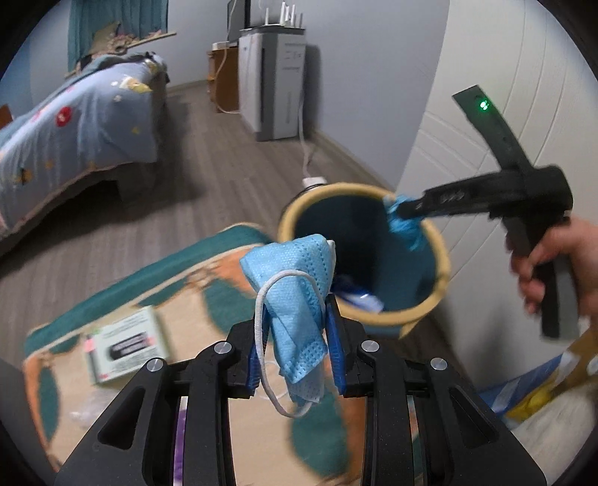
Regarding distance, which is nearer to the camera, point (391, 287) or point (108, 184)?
point (391, 287)

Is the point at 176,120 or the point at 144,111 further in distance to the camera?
the point at 176,120

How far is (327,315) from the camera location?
104mm

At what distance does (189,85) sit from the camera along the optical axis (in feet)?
7.378

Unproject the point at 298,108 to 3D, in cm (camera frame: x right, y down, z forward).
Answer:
(-0.7, -69.0, 100.8)

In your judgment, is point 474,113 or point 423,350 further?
point 423,350

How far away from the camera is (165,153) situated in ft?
3.190

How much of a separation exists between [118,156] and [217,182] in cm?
39.8

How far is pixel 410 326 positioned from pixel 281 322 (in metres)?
0.204

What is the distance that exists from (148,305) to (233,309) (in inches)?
4.62

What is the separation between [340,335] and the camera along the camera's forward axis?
85 millimetres

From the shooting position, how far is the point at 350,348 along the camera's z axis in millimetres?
79

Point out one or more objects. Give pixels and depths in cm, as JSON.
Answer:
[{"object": "small wooden cabinet", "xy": [224, 79], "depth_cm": 120.1}, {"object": "white floor-standing appliance", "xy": [275, 86], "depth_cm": 87.2}]

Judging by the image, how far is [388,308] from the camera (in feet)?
1.481

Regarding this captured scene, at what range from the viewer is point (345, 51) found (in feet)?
2.135

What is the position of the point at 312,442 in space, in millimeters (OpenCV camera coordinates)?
(13, 192, 166)

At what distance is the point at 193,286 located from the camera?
0.265 m

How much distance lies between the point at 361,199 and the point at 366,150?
20.00 inches
